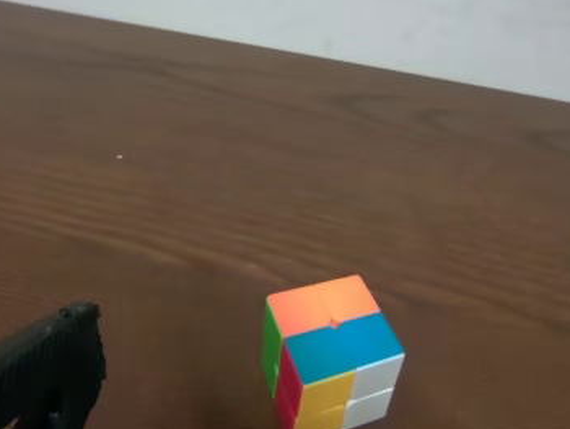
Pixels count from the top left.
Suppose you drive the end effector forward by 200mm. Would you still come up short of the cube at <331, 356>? Nope.
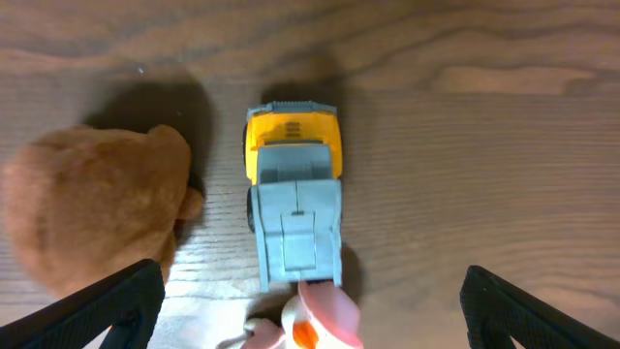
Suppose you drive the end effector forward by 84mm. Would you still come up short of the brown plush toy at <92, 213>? Nope.
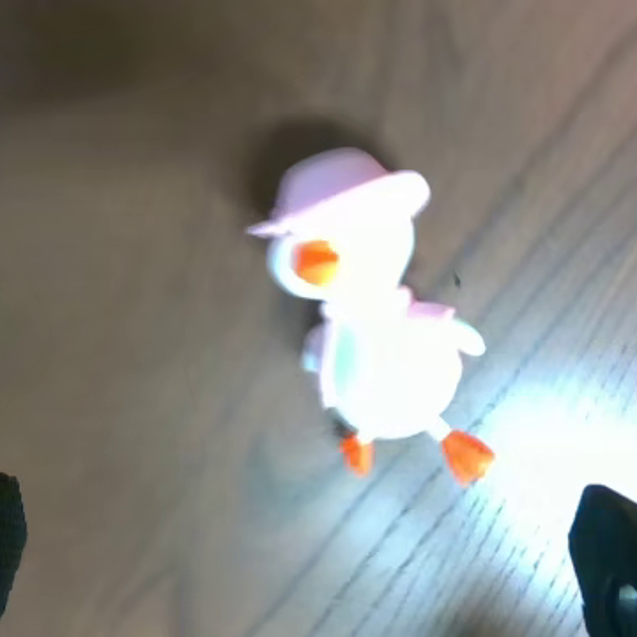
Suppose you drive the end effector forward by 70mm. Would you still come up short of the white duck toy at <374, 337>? Yep.
